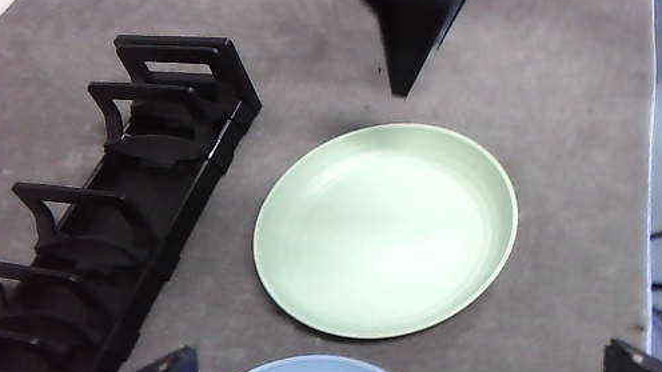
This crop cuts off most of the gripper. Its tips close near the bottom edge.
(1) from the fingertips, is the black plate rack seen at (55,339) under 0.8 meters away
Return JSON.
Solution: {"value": true}
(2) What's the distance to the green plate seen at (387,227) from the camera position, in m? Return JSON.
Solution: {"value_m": 0.477}
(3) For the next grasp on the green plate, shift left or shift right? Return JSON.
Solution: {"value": "left"}
